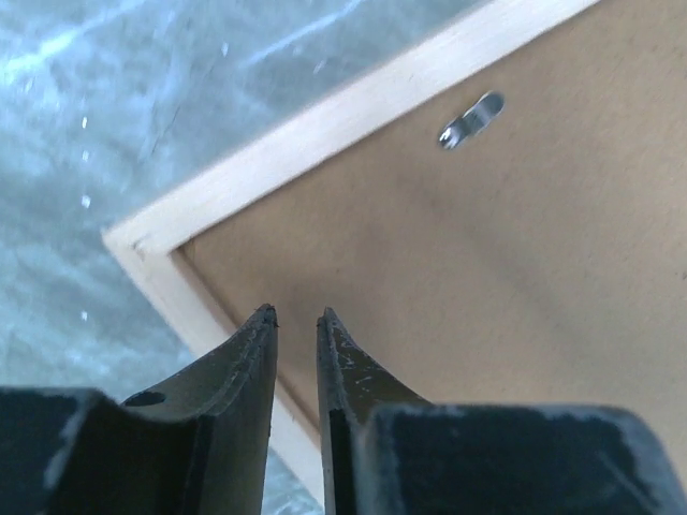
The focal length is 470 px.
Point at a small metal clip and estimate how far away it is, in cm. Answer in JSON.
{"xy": [470, 123], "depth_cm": 14.7}
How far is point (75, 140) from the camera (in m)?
0.147
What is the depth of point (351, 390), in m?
0.082
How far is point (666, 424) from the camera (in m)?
0.208
